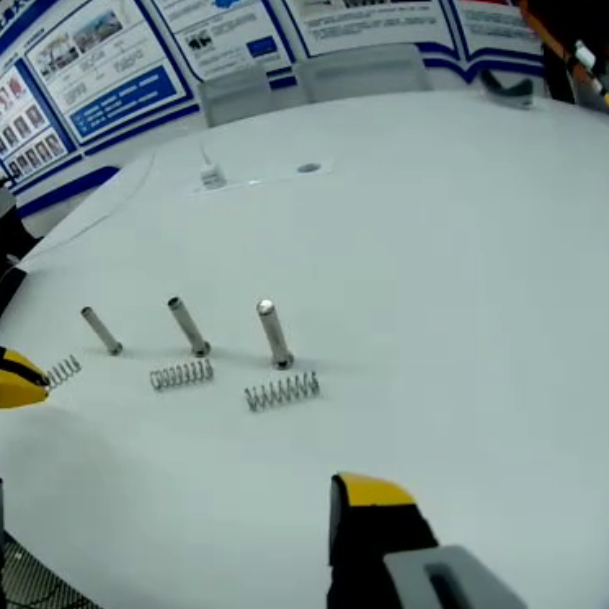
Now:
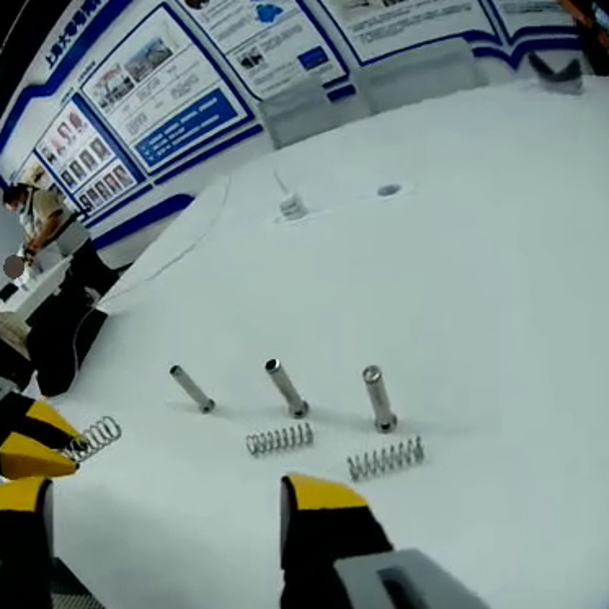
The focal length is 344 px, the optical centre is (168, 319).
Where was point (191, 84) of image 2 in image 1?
[136, 59]
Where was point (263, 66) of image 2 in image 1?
[210, 48]
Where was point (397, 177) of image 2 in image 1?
[320, 158]
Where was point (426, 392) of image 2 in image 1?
[323, 335]
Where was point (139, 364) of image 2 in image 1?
[54, 316]
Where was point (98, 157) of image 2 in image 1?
[32, 124]
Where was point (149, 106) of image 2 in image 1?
[90, 78]
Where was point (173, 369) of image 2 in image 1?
[85, 310]
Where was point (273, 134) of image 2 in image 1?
[209, 115]
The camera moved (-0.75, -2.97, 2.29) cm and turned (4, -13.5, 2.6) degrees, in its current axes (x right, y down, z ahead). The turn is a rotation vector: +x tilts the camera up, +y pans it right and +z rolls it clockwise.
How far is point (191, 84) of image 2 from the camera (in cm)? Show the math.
In image 1: (136, 59)
Lens distortion: too large to triangulate
Depth by eye ≈ 199.7 cm
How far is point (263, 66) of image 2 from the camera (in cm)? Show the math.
In image 1: (210, 48)
Lens distortion: too large to triangulate
Depth by eye ≈ 165.3 cm
